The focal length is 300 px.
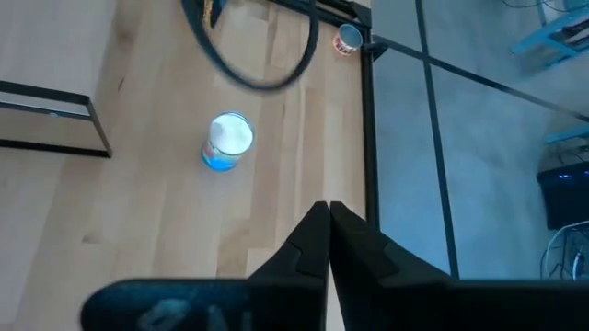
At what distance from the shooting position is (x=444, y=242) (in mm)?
1832

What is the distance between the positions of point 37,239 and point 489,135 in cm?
272.0

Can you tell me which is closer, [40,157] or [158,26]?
[40,157]

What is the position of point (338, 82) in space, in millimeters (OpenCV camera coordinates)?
(98, -184, 687)

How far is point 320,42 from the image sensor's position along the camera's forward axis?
2.290ft

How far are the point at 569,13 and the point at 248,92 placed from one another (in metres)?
3.329

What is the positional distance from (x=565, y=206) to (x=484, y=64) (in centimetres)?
131.0

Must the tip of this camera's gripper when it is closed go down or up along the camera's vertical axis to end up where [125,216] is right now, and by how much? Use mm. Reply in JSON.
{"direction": "down", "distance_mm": 62}

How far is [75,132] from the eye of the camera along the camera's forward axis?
0.371 metres

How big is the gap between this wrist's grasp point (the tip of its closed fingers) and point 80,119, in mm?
336

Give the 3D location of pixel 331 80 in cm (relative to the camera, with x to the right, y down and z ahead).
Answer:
(8.2, -18.6, 68.0)

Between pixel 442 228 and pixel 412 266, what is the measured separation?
6.691 feet

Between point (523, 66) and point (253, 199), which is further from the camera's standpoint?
point (523, 66)

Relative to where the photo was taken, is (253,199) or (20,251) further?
(253,199)

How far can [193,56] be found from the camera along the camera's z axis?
556 millimetres

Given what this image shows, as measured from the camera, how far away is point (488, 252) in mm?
1974

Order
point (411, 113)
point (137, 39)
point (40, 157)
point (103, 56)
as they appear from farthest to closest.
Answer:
1. point (411, 113)
2. point (137, 39)
3. point (40, 157)
4. point (103, 56)

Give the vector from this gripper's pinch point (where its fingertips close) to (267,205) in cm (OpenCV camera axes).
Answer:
(-6.1, 5.9, 42.5)

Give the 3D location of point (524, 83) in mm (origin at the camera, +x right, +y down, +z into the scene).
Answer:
(2168, -748, 2801)

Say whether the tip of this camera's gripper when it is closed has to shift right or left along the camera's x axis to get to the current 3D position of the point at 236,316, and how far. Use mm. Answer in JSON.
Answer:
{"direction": "left", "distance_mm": 18}

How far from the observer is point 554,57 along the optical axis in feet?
10.076

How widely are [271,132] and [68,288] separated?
0.387m

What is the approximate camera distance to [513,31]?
2990 mm

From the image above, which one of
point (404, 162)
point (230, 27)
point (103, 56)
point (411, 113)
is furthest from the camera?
point (411, 113)

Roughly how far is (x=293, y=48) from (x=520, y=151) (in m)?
2.605

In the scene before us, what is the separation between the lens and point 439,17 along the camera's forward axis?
2.522m

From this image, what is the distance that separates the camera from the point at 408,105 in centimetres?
204.4
